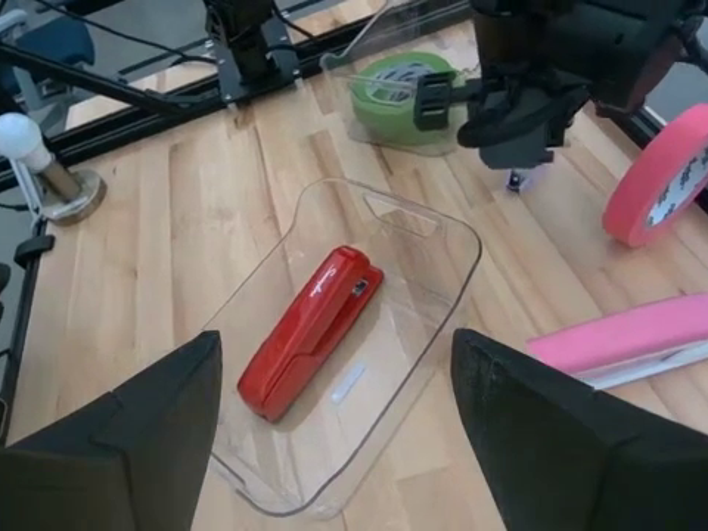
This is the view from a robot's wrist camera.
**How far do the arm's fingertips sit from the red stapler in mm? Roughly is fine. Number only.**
309

